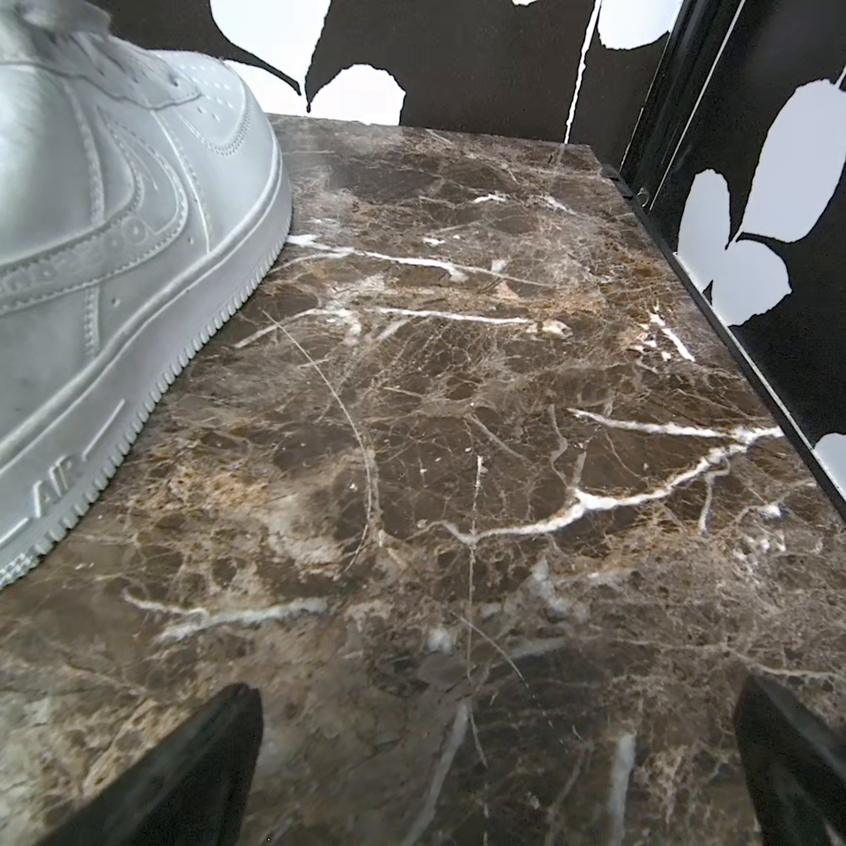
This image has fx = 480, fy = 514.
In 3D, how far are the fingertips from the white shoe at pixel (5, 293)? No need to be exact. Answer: ~0.15 metres
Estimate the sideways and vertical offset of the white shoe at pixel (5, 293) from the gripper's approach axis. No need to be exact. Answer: 0.12 metres to the left, 0.06 metres up
